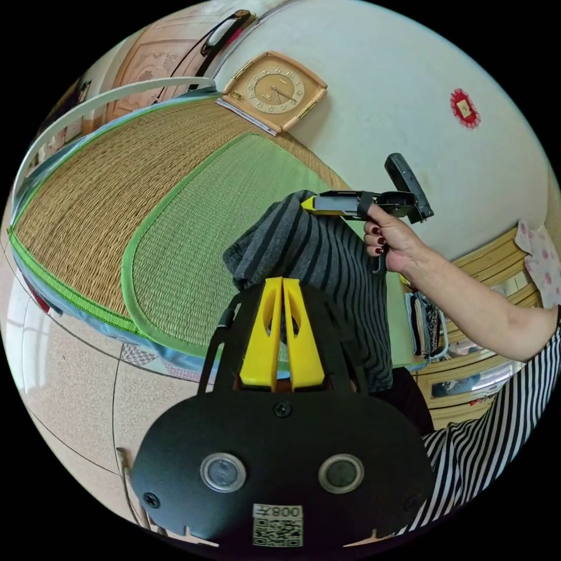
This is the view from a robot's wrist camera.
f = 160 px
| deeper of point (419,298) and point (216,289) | point (419,298) |
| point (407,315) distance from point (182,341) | 1108 millimetres |
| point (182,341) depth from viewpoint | 167 millimetres |
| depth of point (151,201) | 187 millimetres |
